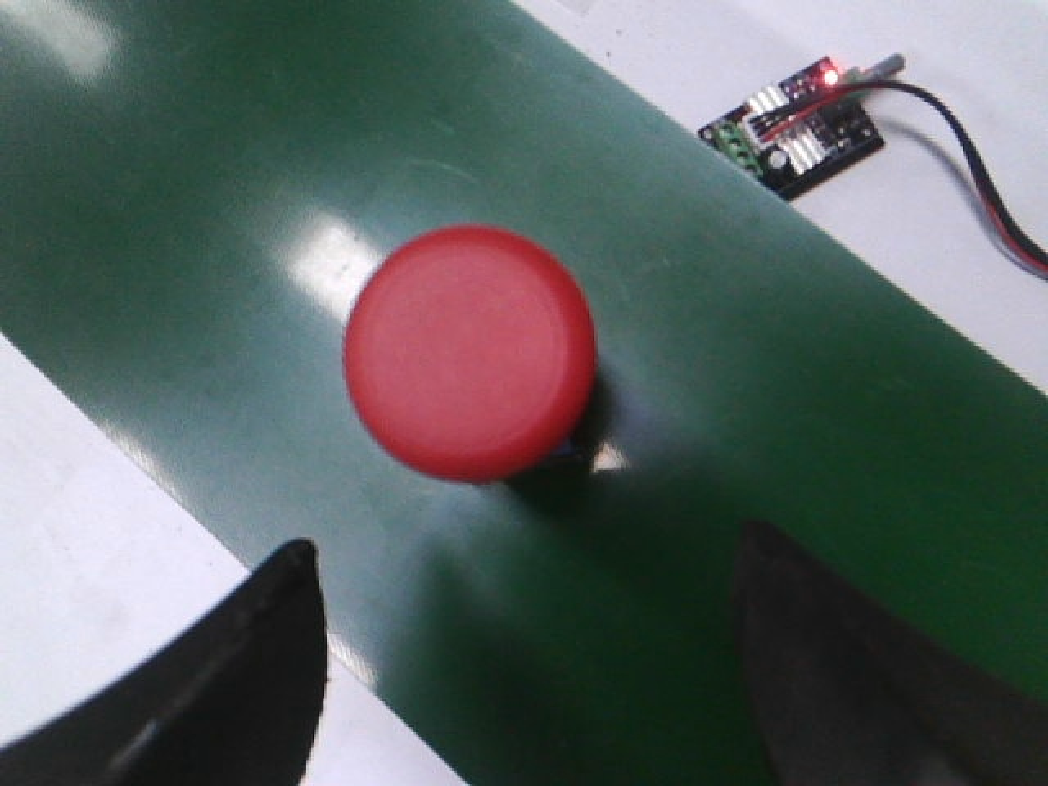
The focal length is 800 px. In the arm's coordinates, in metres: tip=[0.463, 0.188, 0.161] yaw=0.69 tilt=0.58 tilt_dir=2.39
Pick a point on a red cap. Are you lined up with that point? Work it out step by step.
Red cap: at (470, 351)
Where the gripper would land: (563, 577)
Error right in the picture ≈ -0.009 m
Error up in the picture ≈ 0.035 m
Picture right, in the arm's axes = (cos(yaw), sin(yaw)) = (cos(0.69), sin(0.69)) = (0.771, 0.637)
Picture up, in the arm's axes = (-sin(yaw), cos(yaw)) = (-0.637, 0.771)
Move = error right * picture right + error up * picture up = -0.009 * (0.771, 0.637) + 0.035 * (-0.637, 0.771) = (-0.029, 0.021) m
Goal = tip + move = (0.463, 0.188) + (-0.029, 0.021) = (0.434, 0.209) m
Length of the move = sqrt((-0.029)^2 + 0.021^2) = 0.036 m
Lined up (within 0.02 m)? 0.036 >= 0.02, so no
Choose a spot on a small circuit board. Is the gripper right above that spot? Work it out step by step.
Small circuit board: at (795, 133)
Where the gripper would land: (563, 577)
Error right in the picture ≈ 0.073 m
Error up in the picture ≈ 0.131 m
Picture right, in the arm's axes = (cos(yaw), sin(yaw)) = (cos(0.69), sin(0.69)) = (0.771, 0.637)
Picture up, in the arm's axes = (-sin(yaw), cos(yaw)) = (-0.637, 0.771)
Move = error right * picture right + error up * picture up = 0.073 * (0.771, 0.637) + 0.131 * (-0.637, 0.771) = (-0.027, 0.148) m
Goal = tip + move = (0.463, 0.188) + (-0.027, 0.148) = (0.436, 0.336) m
Length of the move = sqrt((-0.027)^2 + 0.148^2) = 0.150 m
Lined up (within 0.02 m)? 0.150 >= 0.02, so no
